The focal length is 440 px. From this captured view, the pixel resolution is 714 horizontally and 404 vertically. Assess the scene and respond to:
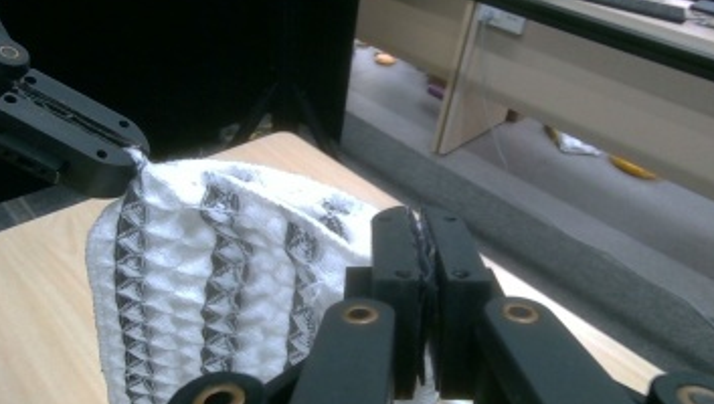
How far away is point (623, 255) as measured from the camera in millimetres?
1507

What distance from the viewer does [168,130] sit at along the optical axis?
1.412 m

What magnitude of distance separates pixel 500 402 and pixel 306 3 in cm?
153.0

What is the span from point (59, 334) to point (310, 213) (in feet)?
1.358

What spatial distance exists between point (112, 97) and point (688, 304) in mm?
1838

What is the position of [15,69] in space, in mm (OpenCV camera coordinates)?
(-103, -40, 137)

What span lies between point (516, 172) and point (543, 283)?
24.25 inches

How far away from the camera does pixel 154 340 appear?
0.138 m

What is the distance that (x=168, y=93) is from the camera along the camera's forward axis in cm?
133.8

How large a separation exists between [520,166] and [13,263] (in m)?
1.789

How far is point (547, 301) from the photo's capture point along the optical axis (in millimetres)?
506

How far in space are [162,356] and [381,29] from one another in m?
1.905

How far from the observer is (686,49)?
823 mm

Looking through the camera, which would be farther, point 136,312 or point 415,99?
point 415,99

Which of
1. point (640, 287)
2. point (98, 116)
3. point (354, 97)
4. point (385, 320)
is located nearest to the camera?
point (385, 320)

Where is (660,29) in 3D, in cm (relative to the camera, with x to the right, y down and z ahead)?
(69.6, -39.7, 98.7)

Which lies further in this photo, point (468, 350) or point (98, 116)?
point (98, 116)

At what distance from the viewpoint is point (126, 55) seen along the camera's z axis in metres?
1.184

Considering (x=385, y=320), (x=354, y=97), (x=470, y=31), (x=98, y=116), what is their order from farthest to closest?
1. (x=354, y=97)
2. (x=470, y=31)
3. (x=98, y=116)
4. (x=385, y=320)

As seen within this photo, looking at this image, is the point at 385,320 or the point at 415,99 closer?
the point at 385,320

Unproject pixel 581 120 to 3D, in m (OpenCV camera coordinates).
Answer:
(0.752, -0.274, 1.449)

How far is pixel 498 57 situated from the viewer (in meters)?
1.567

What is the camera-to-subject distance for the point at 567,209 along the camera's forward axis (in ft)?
5.513
